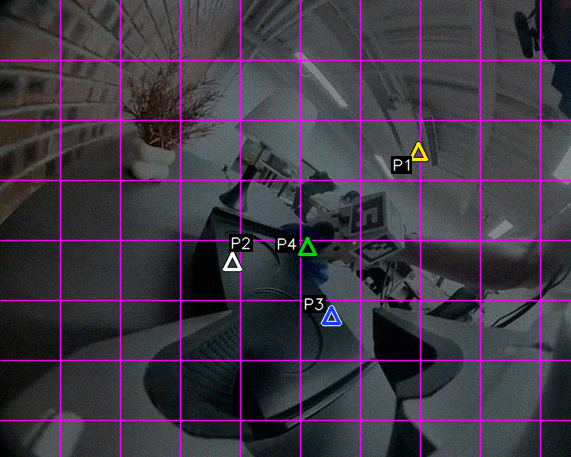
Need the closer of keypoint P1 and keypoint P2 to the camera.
Looks like keypoint P2.
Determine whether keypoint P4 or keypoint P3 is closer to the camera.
The nearer one is keypoint P3.
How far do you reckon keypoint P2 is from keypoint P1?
I'd say 370.7 cm.
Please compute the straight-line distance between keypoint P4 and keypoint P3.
approx 13.5 cm
